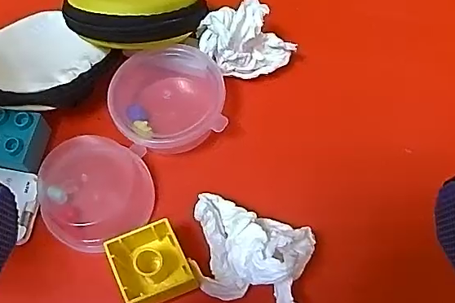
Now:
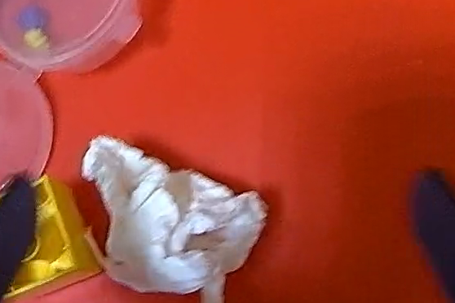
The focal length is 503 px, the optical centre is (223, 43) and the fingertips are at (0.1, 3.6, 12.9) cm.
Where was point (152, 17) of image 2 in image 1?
[230, 117]
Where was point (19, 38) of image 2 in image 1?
[129, 127]
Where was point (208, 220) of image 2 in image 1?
[287, 238]
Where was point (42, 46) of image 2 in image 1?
[149, 133]
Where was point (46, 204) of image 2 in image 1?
[161, 240]
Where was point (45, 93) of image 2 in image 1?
[149, 167]
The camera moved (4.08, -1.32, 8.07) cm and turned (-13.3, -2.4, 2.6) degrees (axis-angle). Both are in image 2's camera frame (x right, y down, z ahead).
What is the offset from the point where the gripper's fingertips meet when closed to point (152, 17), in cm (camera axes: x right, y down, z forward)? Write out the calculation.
Match in image 1: (230, 117)
Lens distortion: small
With the camera's turn undone = (230, 117) rotated by (13.3, 2.4, -2.6) degrees = (252, -1)
Disparity in x = 252 − 152 = 100 px
Pixels from centre = 252 − 223 = 29 px
Depth = (focal length × move right − pixels from centre × move ahead) ÷ disparity = (503 × 4.08 − 29 × 8.07) ÷ 100 = (2052.24 − 234.03) ÷ 100 = 1818.21 ÷ 100 = 18.2 cm
Right of the camera = (x − centre x) × depth ÷ focal length = (152 − 223) × 18.2 ÷ 503 = -2.6 cm
Down from the camera = (y − centre y) × depth ÷ focal length = (17 − 43) × 18.2 ÷ 503 = -0.9 cm
From the fingertips = (right, down, depth) − fingertips = (-2.6, -0.9, 18.2) − (0.1, 3.6, 12.9) = (-2.7, -4.5, 5.3) cm
Between the fingers? no
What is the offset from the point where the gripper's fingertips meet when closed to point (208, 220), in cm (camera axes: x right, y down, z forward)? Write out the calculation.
Match in image 1: (287, 238)
Lens distortion: too large to triangulate
Estimated depth ≈ 12.3 cm
Right of the camera ≈ -0.4 cm
Down from the camera ≈ 4.5 cm
From the fingertips = (right, down, depth) − fingertips = (-0.4, 4.5, 12.3) − (0.1, 3.6, 12.9) = (-0.5, 0.9, -0.6) cm
Between the fingers? yes
